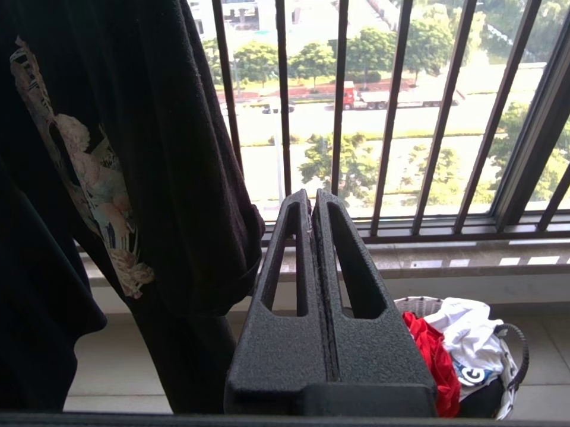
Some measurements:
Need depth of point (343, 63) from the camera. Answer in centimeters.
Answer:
Its depth is about 84.4cm.
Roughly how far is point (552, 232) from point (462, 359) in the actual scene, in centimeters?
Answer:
Looks like 55.5cm.
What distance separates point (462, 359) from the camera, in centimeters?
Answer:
Roughly 86.7cm.
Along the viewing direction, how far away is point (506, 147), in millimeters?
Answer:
Its depth is about 1044mm.
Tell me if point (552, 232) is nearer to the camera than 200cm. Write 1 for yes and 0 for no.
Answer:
1
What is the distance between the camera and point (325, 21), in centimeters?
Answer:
Looks like 79.3cm.
